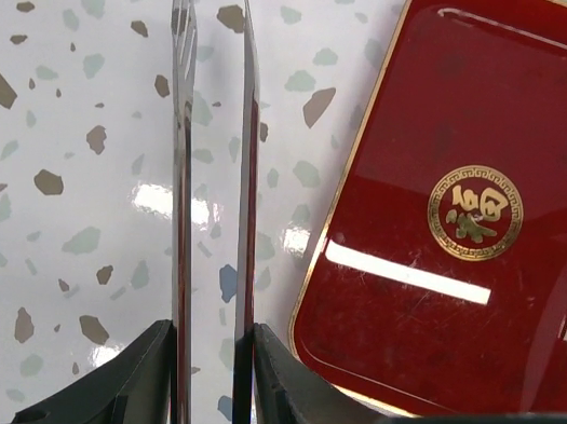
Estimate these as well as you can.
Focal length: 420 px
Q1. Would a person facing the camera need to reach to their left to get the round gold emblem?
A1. Yes

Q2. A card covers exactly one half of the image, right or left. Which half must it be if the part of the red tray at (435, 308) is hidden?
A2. Right

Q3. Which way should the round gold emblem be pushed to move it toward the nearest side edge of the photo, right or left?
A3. Right

